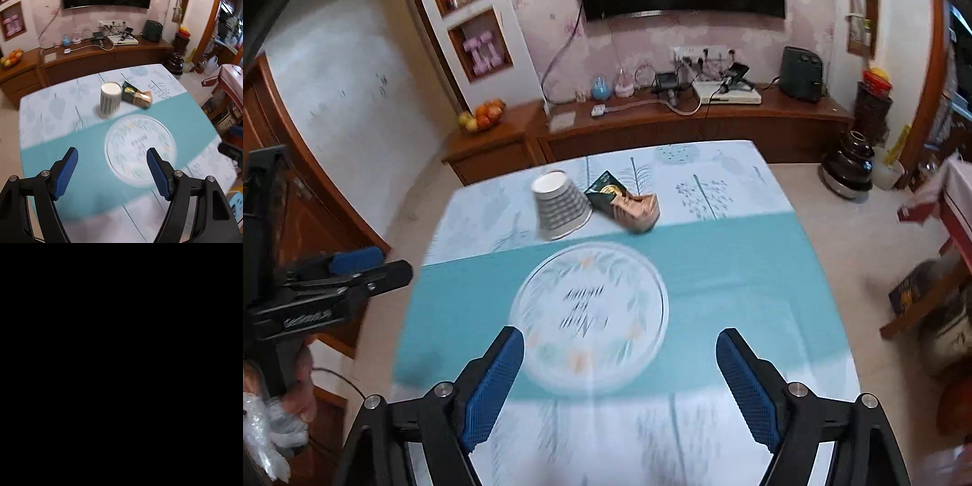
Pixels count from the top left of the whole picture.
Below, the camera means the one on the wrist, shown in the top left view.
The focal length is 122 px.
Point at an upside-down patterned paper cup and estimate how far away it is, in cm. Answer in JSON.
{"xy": [109, 99], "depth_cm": 30.7}
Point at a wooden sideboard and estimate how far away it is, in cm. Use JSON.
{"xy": [96, 56], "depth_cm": 116.2}
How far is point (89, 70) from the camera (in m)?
1.27
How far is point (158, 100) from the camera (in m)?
0.41
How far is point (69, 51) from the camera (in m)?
1.10
